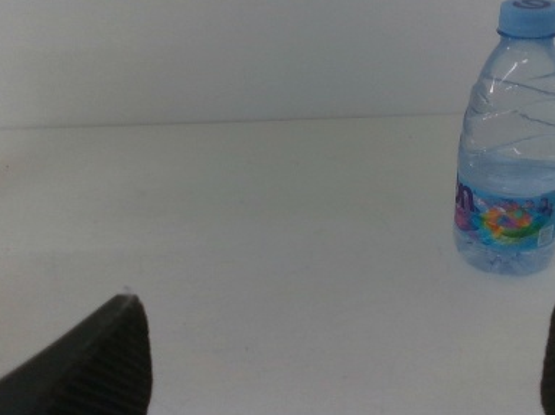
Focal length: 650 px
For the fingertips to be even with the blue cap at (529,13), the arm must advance 0.24 meters.
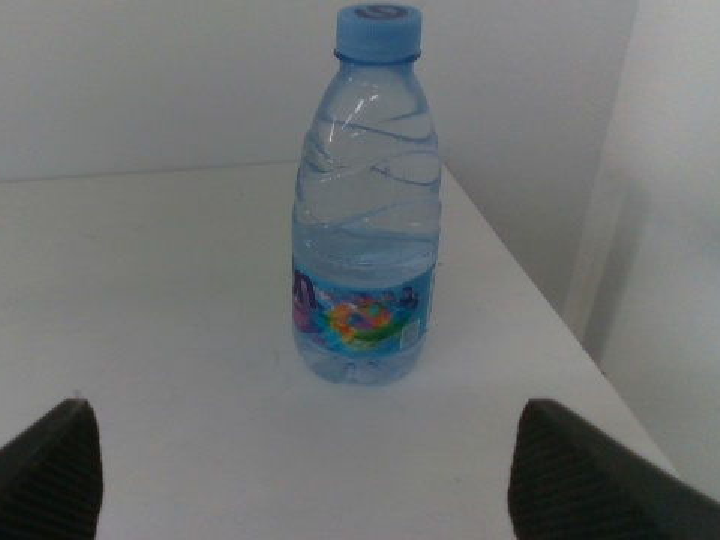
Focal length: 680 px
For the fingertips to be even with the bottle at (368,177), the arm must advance 0.16 meters.
